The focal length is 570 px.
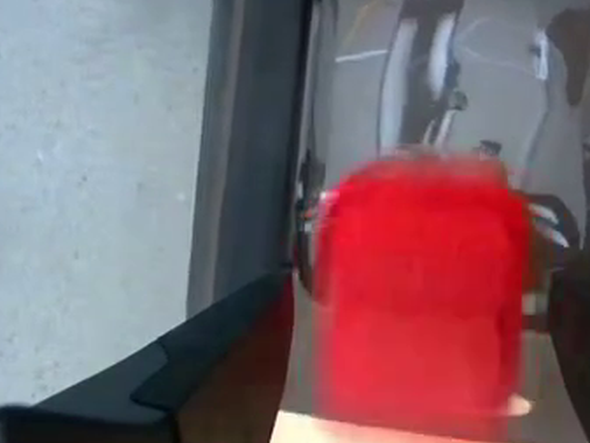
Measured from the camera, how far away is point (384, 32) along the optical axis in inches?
8.76

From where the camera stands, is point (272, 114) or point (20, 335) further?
point (20, 335)

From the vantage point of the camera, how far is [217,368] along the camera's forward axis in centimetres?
6.9

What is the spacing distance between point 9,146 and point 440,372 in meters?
1.268

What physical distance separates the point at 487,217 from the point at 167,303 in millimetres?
1092

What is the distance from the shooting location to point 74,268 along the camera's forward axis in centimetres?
121.6

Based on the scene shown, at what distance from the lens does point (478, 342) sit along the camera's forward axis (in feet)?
0.451

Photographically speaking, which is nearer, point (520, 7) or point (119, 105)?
point (520, 7)

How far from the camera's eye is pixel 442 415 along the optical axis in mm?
142

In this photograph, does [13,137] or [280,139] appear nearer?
[280,139]

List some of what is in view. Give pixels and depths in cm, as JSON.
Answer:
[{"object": "red-topped boxy spice container", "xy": [424, 298], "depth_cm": 14.0}]

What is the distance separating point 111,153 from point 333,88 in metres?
1.027

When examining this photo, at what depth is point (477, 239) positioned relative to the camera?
0.136 meters

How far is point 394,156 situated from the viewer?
22.4 centimetres

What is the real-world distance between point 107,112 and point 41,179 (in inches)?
7.76

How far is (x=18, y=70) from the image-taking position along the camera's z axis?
1.219 m

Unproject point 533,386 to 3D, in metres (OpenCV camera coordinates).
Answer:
(0.094, 0.065, 0.215)

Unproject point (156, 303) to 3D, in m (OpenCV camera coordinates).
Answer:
(-0.269, 0.162, 1.180)
